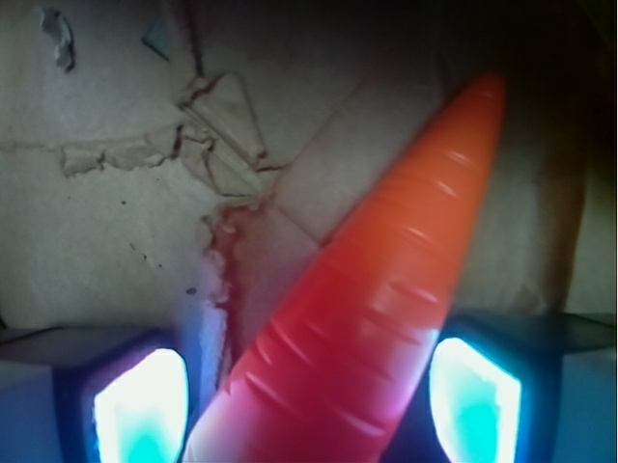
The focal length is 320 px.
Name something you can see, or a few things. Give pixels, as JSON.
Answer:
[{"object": "orange carrot", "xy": [386, 290]}]

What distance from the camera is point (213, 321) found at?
7.1 cm

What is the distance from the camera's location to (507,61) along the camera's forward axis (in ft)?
0.22

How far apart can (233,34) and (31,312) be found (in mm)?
75

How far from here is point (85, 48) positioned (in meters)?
0.06

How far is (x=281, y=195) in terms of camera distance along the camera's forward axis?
69 millimetres

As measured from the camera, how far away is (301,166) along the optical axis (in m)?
0.07

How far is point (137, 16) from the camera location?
64mm

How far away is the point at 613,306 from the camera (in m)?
0.07

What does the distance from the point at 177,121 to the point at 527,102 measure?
0.261 ft

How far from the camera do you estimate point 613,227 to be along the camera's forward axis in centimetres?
7.1

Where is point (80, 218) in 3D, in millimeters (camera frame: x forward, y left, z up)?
(67, 46, 4)

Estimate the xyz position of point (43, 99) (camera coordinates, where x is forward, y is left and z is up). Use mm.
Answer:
(64, 54, 29)

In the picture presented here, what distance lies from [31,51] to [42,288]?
0.05m
